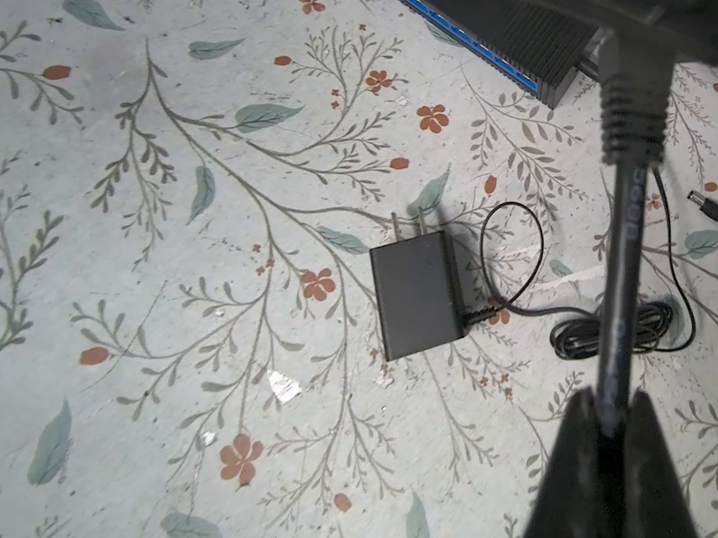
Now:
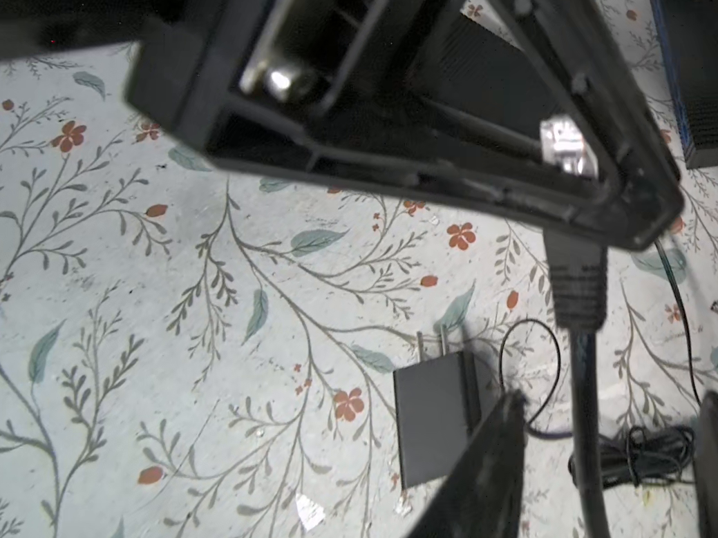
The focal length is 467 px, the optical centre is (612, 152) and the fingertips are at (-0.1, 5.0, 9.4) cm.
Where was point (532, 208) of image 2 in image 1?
[611, 9]
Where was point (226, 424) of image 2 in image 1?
[178, 304]
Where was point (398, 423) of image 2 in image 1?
[378, 300]
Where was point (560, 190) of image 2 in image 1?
out of view
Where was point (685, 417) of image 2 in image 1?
[660, 295]
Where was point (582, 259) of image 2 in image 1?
[652, 73]
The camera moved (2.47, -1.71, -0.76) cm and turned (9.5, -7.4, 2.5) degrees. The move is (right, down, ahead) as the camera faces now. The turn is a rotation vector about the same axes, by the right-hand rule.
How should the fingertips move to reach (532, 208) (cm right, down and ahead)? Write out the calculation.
Same point in image 1: (611, 9)
Lens distortion: small
Corrected for the turn = (611, 9) rotated by (-9.5, 7.4, -2.5) degrees = (666, 89)
Parallax in x = 666 − 532 = 134 px
Pixels from centre = 666 − 612 = 54 px
Depth = (focal length × move right − pixels from centre × move ahead) ÷ parallax = (467 × 2.47 − 54 × (-0.76)) ÷ 134 = (1153.49 − (-41.04)) ÷ 134 = 1194.53 ÷ 134 = 8.9 cm
Right of the camera = (x − centre x) × depth ÷ focal length = (532 − 612) × 8.9 ÷ 467 = -1.5 cm
Down from the camera = (y − centre y) × depth ÷ focal length = (208 − 152) × 8.9 ÷ 467 = 1.1 cm
Offset = (right, down, depth) − fingertips = (-1.5, 1.1, 8.9) − (-0.1, 5.0, 9.4) = (-1.4, -3.9, -0.5) cm
Would closing now pinch that exact spot? no
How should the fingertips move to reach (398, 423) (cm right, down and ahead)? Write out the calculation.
Same point in image 1: (378, 300)
Lens distortion: small
Corrected for the turn = (378, 300) rotated by (-9.5, 7.4, -2.5) degrees = (444, 389)
Parallax in x = 444 − 398 = 46 px
Pixels from centre = 444 − 612 = -168 px
Depth = (focal length × move right − pixels from centre × move ahead) ÷ parallax = (467 × 2.47 − (-168) × (-0.76)) ÷ 46 = (1153.49 − 127.68) ÷ 46 = 1025.81 ÷ 46 = 22.3 cm
Right of the camera ≈ -10.2 cm
Down from the camera ≈ 12.2 cm
Offset = (right, down, depth) − fingertips = (-10.2, 12.2, 22.3) − (-0.1, 5.0, 9.4) = (-10.1, 7.2, 12.9) cm
Would closing now pinch that exact spot? no
